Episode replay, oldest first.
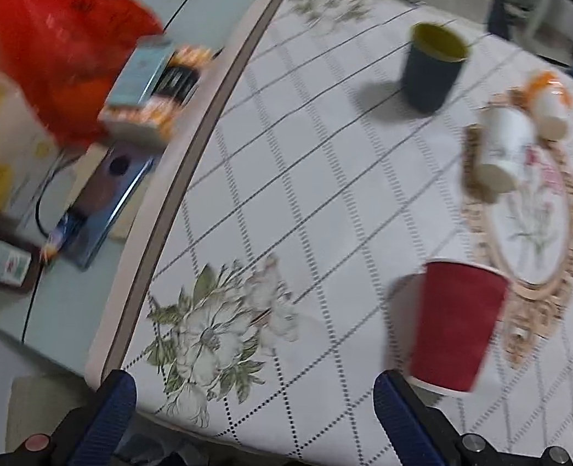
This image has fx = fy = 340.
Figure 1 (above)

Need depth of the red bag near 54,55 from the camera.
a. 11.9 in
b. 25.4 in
a
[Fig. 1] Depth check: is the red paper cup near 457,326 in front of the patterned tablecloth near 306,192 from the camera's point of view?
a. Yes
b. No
a
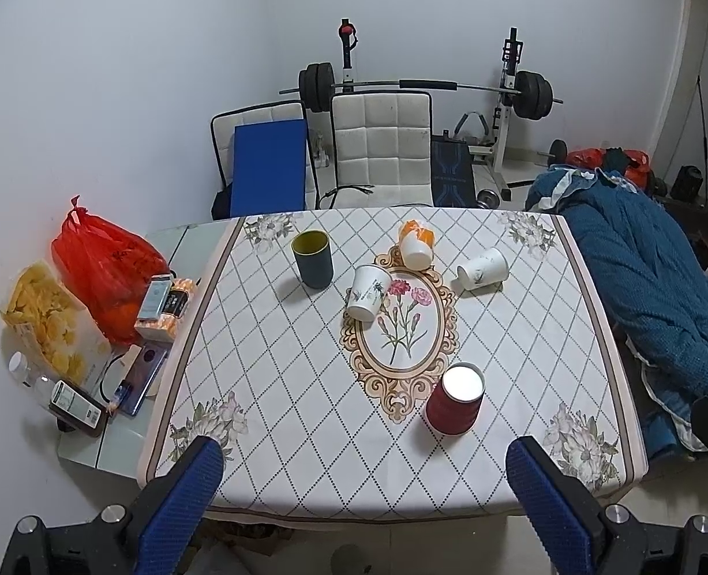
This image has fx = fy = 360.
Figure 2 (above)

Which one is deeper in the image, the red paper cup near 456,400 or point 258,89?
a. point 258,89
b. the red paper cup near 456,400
a
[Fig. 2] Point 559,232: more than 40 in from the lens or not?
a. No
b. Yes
a
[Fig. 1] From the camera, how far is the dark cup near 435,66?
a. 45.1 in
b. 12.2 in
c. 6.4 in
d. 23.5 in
b
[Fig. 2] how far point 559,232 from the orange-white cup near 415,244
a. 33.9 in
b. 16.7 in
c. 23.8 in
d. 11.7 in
b
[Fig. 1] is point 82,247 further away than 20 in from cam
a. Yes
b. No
b
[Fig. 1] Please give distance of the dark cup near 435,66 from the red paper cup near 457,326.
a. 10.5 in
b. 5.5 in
a
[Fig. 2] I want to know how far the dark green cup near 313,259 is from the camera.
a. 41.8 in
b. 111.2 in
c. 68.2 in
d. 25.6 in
d
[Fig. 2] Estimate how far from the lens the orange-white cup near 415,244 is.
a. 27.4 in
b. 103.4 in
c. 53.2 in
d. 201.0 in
a
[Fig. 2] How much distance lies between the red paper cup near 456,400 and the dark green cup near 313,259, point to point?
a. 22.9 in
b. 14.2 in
b
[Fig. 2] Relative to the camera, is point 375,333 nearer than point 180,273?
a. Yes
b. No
a
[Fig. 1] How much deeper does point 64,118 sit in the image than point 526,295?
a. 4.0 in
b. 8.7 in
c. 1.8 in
c
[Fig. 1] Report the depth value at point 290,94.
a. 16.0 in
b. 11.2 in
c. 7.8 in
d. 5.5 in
a
